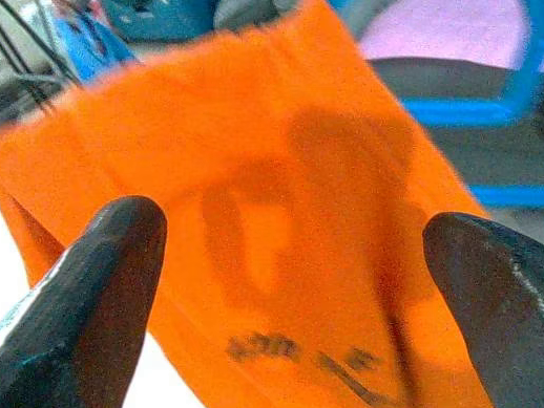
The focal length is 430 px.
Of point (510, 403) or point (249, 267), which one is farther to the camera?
point (249, 267)

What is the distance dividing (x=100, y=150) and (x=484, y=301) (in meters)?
0.11

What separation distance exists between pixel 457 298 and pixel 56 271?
0.259ft

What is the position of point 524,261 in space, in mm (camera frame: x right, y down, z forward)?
(43, 10, 71)

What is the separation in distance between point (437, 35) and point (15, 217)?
2.676 feet

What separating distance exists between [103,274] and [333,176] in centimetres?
8.6

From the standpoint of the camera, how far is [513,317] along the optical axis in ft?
0.23

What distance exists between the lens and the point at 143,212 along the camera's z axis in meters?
0.09

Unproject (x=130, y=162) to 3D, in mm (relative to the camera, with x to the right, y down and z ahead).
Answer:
(-45, -13, 136)

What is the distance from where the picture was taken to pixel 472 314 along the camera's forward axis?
0.279 feet

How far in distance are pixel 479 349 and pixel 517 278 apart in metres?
0.02

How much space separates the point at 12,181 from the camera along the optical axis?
129 mm

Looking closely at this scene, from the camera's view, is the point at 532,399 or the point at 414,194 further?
the point at 414,194

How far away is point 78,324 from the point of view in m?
0.06

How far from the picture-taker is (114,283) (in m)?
0.07

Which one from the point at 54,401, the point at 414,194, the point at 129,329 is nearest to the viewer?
the point at 54,401

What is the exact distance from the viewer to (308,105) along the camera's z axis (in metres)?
0.14

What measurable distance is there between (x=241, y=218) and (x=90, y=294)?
80 millimetres

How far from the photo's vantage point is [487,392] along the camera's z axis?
0.08 metres

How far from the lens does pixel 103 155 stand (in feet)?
0.44

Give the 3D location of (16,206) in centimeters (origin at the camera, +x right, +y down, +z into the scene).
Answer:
(-7.9, 0.1, 13.1)

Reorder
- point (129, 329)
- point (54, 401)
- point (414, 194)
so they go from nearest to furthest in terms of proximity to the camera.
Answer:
point (54, 401), point (129, 329), point (414, 194)

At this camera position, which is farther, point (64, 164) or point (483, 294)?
point (64, 164)
